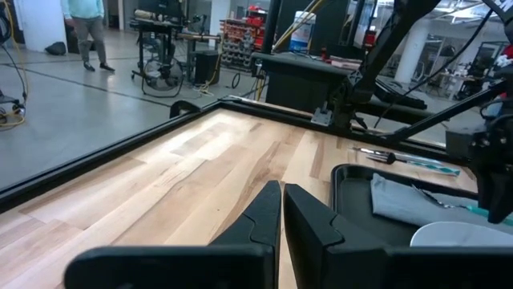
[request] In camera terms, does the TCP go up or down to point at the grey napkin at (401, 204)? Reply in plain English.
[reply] In this camera frame, the fingers aim at the grey napkin at (401, 204) once they move down.
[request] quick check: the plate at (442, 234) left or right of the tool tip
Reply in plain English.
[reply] Relative to the end effector, the plate at (442, 234) falls on the right.
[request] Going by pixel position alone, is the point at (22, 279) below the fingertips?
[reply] Yes.
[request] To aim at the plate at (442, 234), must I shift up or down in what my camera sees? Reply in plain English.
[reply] Aiming the end effector at the plate at (442, 234) requires, in the camera image, a move down.
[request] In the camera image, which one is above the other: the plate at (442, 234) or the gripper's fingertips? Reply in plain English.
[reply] The gripper's fingertips appear above the plate at (442, 234) in the camera image.
